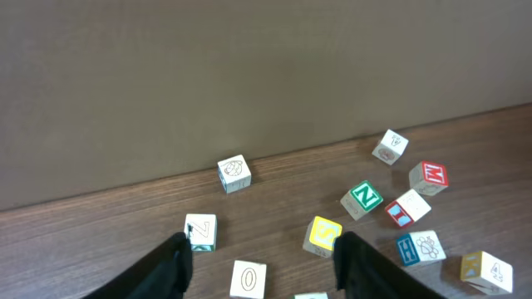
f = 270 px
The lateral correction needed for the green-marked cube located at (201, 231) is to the left.
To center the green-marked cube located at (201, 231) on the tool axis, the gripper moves 63 mm to the left and 114 mm down.
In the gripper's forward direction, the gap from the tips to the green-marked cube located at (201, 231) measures 130 mm.
